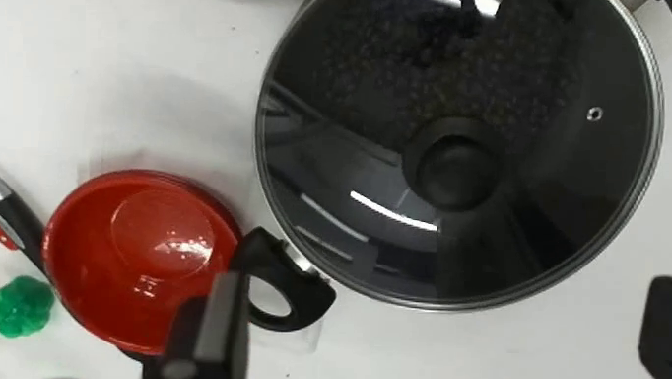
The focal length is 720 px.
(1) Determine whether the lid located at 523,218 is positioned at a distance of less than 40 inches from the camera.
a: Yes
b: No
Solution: a: Yes
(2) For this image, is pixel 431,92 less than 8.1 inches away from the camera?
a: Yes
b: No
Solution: b: No
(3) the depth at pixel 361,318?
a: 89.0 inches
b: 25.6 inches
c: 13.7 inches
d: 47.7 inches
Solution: b: 25.6 inches
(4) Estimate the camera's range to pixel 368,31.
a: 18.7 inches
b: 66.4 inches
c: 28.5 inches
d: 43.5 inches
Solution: a: 18.7 inches
